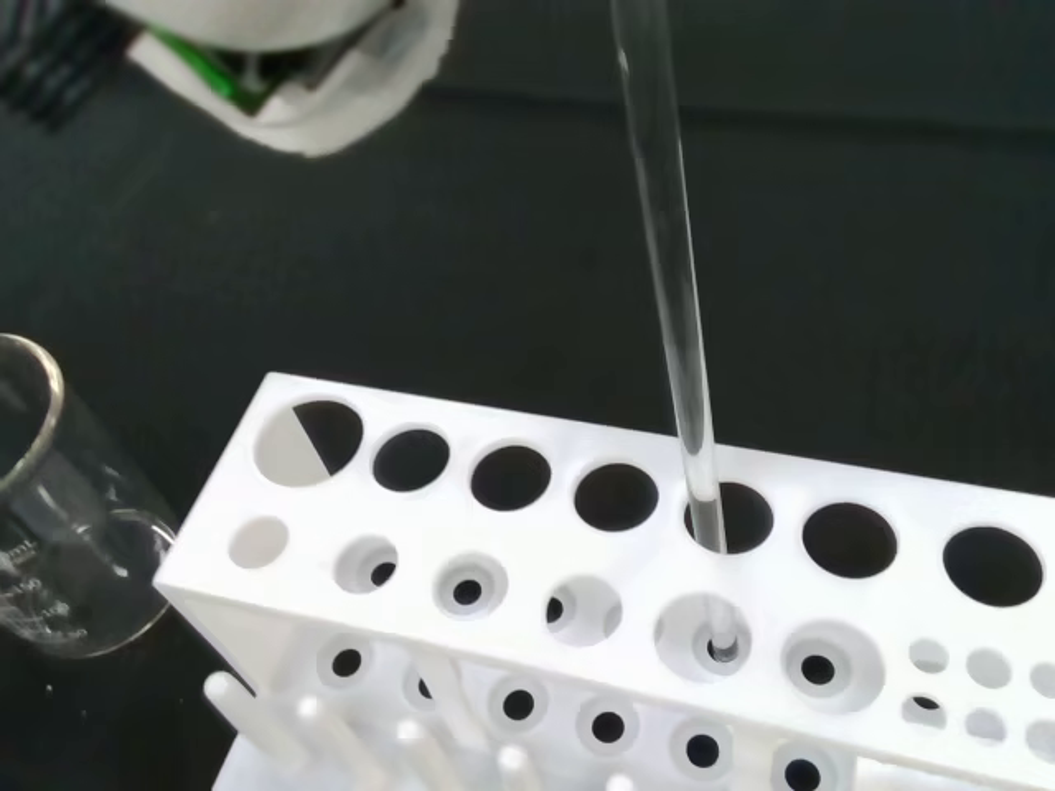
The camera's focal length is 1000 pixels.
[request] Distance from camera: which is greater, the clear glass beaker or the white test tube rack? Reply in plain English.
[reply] Between the clear glass beaker and the white test tube rack, the greater distance from the camera belongs to the clear glass beaker.
